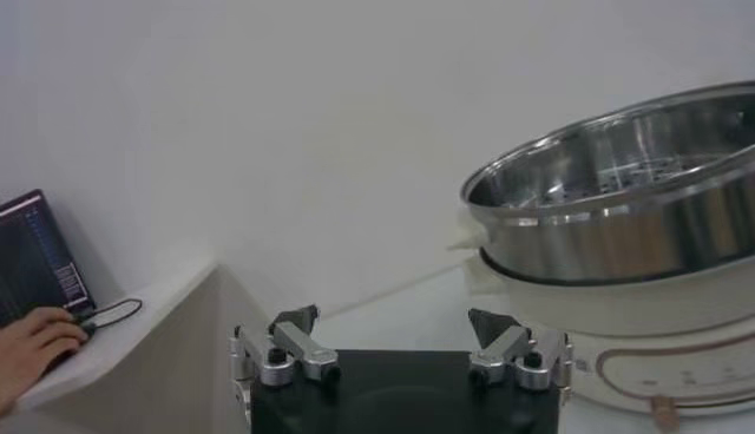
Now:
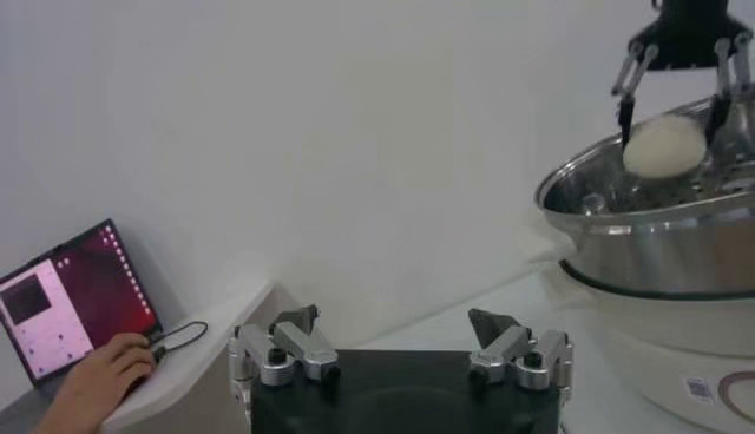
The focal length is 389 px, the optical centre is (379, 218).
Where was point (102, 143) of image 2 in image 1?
[32, 108]
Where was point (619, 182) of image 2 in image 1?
[538, 180]
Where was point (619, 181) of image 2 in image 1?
[538, 179]
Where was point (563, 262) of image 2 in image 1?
[482, 251]
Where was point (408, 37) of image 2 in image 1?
[360, 28]
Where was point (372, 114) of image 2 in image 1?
[321, 102]
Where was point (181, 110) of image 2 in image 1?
[123, 81]
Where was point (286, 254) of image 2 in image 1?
[229, 235]
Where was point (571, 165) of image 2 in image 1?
[498, 164]
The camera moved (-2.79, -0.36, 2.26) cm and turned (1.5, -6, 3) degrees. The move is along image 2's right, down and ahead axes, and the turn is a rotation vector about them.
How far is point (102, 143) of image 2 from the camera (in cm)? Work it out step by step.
Same point in image 1: (32, 108)
Lens distortion: small
Without the rotation = (32, 108) rotated by (-1.5, 6, -3) degrees = (96, 143)
Shift in x = 96 − 102 = -6 px, too small to triangulate
Estimated depth ≈ 73.8 cm
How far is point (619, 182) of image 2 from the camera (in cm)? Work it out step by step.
Same point in image 1: (538, 180)
Lens distortion: small
Without the rotation = (538, 180) rotated by (-1.5, 6, -3) degrees = (585, 179)
Shift in x = 585 − 619 = -34 px
Pixels from centre = 585 − 379 = 206 px
Depth = (focal length × move right − pixels from centre × move ahead) ÷ shift = (389 × (-2.79) − 206 × 2.26) ÷ (-34) = (-1085.31 − 465.56) ÷ (-34) = -1550.87 ÷ (-34) = 45.6 cm
